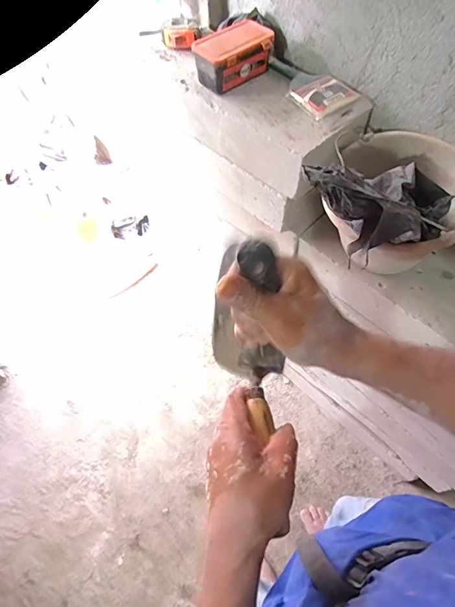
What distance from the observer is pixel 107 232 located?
164.6cm

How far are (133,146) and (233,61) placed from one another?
1380 millimetres

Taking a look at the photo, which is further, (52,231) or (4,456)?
(52,231)

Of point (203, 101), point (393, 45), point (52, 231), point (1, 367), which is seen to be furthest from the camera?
point (52, 231)

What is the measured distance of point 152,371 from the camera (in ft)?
4.61

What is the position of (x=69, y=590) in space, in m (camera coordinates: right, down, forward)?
(-0.440, 0.799, 1.092)

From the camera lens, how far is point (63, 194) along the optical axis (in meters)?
1.61

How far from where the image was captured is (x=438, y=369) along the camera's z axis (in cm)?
31.5

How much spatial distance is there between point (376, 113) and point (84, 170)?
1.54m

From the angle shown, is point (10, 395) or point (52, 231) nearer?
point (10, 395)

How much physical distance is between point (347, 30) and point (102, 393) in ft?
4.11

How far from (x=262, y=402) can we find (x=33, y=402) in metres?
1.26

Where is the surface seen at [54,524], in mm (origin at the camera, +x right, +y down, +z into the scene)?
(-525, 668, 1187)

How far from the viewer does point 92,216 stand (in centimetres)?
164.9

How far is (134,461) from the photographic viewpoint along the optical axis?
126.9cm

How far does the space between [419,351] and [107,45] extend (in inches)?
83.14

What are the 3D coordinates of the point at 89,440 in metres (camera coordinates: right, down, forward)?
(-0.460, 0.456, 1.311)

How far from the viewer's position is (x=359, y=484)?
47.47 inches

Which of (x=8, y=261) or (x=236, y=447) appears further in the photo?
(x=8, y=261)

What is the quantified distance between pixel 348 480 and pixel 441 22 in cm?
115.3

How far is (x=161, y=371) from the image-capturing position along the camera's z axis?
1.40 m

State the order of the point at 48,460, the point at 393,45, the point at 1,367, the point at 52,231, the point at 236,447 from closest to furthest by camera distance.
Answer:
the point at 236,447
the point at 393,45
the point at 48,460
the point at 1,367
the point at 52,231

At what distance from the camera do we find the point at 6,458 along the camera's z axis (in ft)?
4.24
